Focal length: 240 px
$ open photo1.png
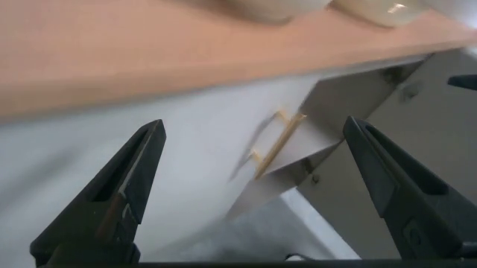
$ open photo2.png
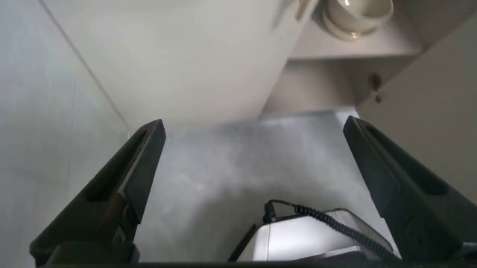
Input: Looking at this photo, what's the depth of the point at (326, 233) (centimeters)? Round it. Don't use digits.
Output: fifty-nine centimetres
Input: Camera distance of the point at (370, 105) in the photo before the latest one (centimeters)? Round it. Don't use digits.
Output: sixty-seven centimetres
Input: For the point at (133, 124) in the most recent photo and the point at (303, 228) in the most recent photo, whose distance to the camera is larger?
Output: the point at (133, 124) in the most recent photo
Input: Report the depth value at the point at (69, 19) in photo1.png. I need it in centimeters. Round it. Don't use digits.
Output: fifteen centimetres
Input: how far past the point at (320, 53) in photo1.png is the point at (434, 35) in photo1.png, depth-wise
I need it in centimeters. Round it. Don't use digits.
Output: fifteen centimetres
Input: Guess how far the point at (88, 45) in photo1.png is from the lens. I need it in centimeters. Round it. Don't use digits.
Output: fifteen centimetres
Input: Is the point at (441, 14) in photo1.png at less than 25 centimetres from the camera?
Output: no
